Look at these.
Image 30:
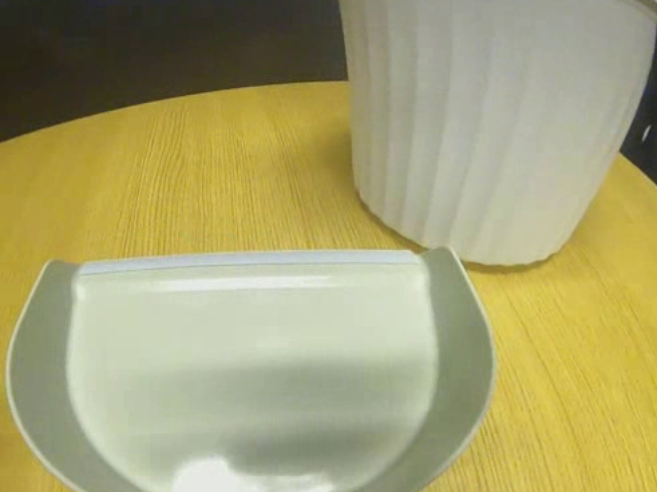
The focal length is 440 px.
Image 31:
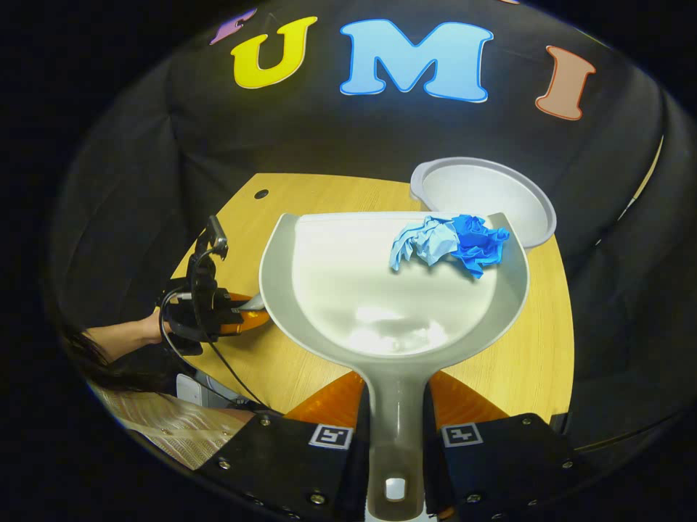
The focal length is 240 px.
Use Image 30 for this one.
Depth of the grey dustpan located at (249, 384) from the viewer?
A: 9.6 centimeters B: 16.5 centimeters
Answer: B
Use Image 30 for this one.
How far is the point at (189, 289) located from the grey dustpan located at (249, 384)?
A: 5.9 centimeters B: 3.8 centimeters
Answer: A
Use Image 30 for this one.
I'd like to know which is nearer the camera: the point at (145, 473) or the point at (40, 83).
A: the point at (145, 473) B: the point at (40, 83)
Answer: A
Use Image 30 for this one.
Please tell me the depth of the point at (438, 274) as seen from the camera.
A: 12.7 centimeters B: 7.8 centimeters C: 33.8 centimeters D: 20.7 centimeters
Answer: D
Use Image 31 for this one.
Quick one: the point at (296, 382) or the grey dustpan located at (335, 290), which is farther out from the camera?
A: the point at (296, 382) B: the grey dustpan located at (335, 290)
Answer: A
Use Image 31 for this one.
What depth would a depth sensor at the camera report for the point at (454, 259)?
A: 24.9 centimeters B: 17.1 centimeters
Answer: B
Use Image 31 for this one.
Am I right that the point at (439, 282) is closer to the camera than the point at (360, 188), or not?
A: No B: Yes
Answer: B
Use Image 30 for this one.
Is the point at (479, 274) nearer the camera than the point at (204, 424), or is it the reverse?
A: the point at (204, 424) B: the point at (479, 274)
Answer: A
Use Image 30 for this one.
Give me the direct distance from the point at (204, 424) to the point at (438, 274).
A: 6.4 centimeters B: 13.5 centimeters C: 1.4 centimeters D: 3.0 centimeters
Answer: B
